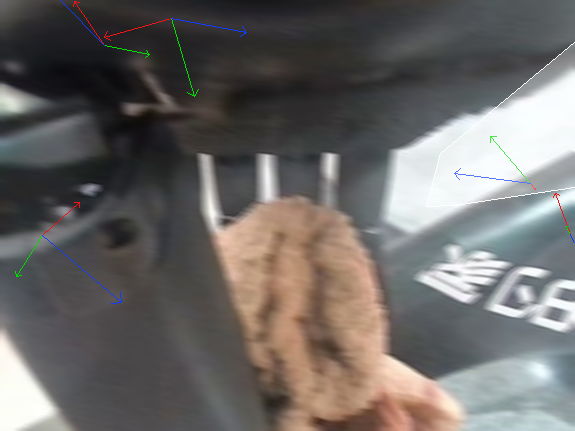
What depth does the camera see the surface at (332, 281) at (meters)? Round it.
~0.08 m
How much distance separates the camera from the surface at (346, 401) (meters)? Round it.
~0.08 m
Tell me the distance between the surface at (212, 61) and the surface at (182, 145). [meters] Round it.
~0.02 m
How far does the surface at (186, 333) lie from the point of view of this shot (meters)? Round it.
~0.06 m
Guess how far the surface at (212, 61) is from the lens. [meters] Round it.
~0.05 m
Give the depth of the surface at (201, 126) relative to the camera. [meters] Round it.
~0.06 m
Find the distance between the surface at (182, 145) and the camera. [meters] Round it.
~0.07 m
